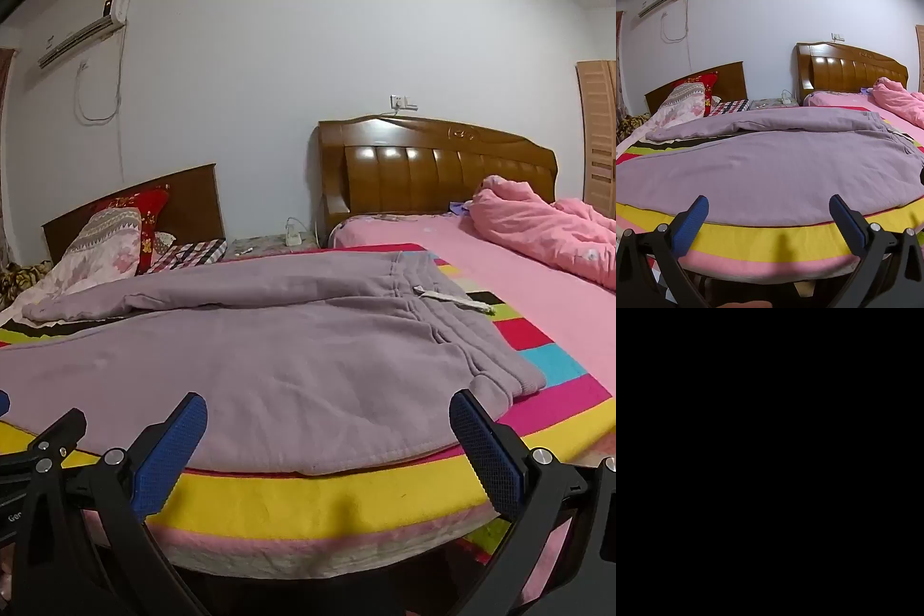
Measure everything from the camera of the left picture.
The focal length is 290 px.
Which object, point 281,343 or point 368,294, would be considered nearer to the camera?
point 281,343

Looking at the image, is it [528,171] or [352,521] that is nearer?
[352,521]

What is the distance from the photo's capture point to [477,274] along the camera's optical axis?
70.7 centimetres

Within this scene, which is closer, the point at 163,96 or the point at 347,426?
the point at 347,426

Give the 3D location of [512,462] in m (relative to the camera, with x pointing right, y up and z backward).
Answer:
(0.055, -0.043, -0.058)

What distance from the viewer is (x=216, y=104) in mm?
1366

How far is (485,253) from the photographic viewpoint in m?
0.86

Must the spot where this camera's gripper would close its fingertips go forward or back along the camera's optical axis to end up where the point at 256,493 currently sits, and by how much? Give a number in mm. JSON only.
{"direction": "forward", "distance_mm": 35}

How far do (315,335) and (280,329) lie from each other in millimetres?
46

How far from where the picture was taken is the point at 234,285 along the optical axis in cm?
42.4

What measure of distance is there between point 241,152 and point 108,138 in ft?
3.22

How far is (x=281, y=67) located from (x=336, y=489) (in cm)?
191.4

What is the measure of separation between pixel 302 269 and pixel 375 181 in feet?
3.94

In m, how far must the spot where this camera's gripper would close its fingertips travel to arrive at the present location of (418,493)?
0.10

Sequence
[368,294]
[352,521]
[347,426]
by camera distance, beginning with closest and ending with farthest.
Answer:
[352,521] < [347,426] < [368,294]

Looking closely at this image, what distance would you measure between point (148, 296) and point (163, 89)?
1712 millimetres

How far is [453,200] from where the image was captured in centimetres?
151.9

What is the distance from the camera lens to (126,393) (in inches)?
10.21

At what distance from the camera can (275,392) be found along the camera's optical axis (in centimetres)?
24.6

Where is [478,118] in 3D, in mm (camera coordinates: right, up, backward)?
(1118, 1297, -1429)

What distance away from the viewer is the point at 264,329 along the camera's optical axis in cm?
35.1

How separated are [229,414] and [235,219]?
1637 mm

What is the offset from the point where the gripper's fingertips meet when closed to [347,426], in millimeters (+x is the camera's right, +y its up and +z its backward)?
(17, -48, -74)

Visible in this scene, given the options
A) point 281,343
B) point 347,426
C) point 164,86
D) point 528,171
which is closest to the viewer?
point 347,426

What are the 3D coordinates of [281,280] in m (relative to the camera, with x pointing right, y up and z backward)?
(-0.037, 0.038, -0.410)

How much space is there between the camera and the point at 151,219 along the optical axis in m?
1.41

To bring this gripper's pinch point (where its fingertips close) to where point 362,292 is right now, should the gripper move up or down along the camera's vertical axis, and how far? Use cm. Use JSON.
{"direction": "up", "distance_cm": 5.9}
